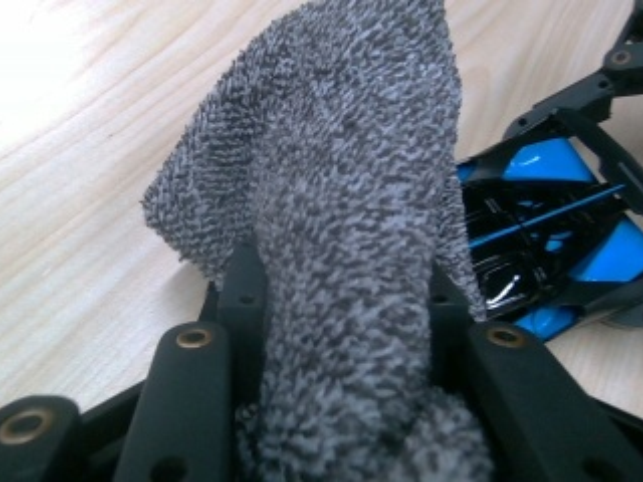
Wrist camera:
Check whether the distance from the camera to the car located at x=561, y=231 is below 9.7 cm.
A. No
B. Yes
A.
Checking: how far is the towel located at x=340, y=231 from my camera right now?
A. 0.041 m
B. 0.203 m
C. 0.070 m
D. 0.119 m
C.
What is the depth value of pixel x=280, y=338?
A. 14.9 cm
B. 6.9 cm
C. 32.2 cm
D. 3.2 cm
B.
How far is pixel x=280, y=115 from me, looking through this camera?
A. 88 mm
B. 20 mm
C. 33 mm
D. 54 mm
A.
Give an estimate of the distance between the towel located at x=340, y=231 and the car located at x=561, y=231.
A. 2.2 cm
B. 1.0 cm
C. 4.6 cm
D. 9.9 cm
D.
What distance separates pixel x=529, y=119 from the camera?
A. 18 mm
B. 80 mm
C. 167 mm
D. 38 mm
C.
